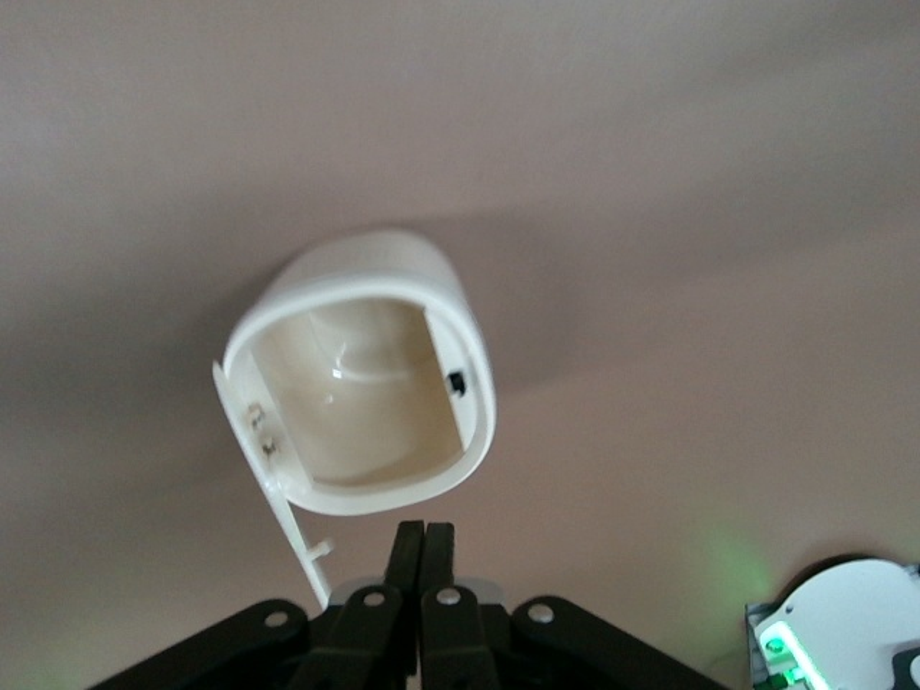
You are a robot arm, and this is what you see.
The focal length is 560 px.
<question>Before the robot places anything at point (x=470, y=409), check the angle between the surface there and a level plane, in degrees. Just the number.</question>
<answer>7</answer>
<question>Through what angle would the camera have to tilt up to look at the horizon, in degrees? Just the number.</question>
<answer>64</answer>
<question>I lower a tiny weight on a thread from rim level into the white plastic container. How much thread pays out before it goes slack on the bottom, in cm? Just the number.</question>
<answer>12.4</answer>
